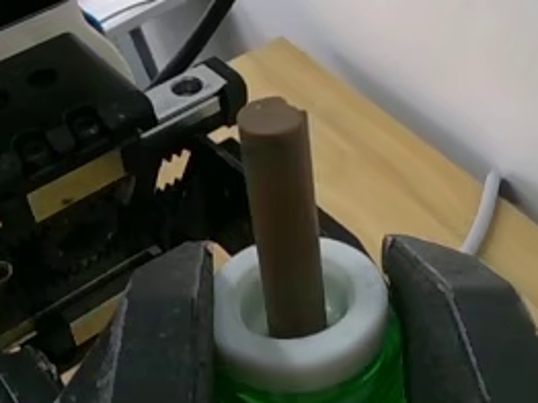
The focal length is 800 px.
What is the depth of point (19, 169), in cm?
13.9
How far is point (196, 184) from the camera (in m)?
0.160
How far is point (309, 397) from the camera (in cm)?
8.5
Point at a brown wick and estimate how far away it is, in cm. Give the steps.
Pixel: (282, 216)
Opposite edges: (270, 97), (294, 336)
Apparent span = √((294 - 270)² + (336 - 97)²) = 240 px
Physical span ≈ 2.7 cm
Distance = focal length · physical span / apparent span = 800 · 2.7 / 240 = 9.0 cm
